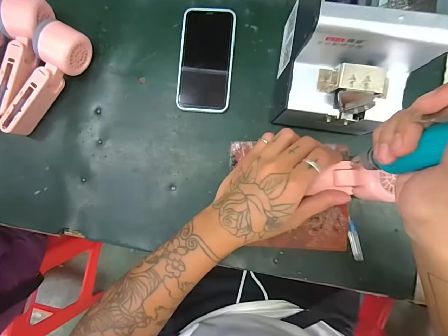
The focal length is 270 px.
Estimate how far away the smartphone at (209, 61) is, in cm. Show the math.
Edges: (210, 8), (202, 112)
True size across the view ≈ 14.7 cm
Apparent size = √((210 − 202)² + (112 − 8)²) = 104 px
Depth = focal length × true size / apparent size = 270 × 14.7 / 104 = 38.2 cm
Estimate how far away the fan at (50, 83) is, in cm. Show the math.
Edges: (70, 26), (24, 135)
True size across the view ≈ 16.3 cm
Apparent size = √((70 − 24)² + (135 − 26)²) = 118 px
Depth = focal length × true size / apparent size = 270 × 16.3 / 118 = 37.3 cm
